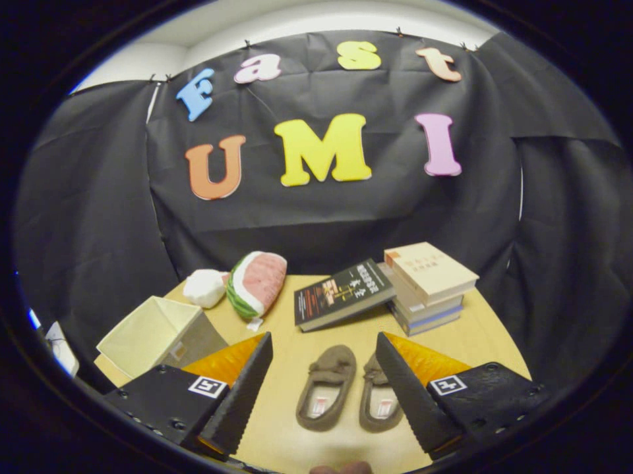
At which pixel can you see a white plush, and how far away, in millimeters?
(204,288), 591 millimeters

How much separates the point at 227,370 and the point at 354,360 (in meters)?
0.36

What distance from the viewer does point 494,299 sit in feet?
2.52

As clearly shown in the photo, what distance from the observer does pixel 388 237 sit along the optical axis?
2.670 feet

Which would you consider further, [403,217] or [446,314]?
[403,217]

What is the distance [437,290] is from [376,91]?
2.811 feet

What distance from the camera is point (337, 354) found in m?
0.38

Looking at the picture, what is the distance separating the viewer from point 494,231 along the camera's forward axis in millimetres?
717

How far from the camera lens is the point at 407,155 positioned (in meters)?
0.70

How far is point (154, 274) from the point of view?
905 millimetres

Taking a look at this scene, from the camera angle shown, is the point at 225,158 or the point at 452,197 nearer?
the point at 452,197

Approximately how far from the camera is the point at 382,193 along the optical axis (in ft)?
2.51

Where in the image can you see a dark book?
[341,293]

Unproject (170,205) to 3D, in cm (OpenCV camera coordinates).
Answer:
(-75.9, -19.2, 89.6)

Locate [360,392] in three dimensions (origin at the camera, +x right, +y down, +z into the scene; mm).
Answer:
(74, 330, 280)

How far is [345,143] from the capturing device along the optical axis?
734 mm

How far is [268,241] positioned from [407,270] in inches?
22.98

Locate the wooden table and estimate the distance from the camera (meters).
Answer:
[482,342], 0.306 meters

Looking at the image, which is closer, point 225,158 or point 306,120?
point 306,120

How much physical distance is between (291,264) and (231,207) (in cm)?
38.7

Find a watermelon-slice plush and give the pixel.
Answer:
(257, 283)

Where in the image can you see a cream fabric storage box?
(156, 332)
